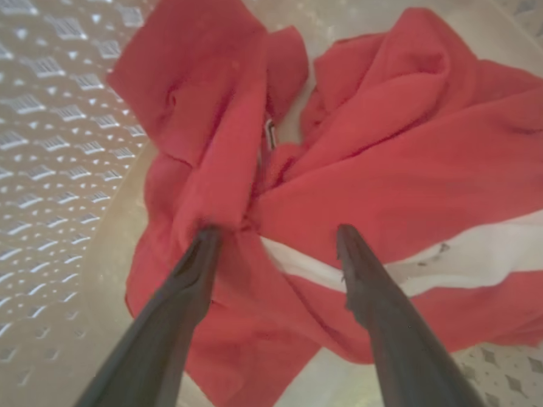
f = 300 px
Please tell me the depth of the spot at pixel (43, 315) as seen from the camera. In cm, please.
14.1

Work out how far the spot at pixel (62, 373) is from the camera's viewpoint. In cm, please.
15.1

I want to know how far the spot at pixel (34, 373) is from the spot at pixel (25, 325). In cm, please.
2.6

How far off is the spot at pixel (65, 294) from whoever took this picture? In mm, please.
147

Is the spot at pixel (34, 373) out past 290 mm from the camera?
Nope

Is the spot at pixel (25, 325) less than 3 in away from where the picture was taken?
Nope

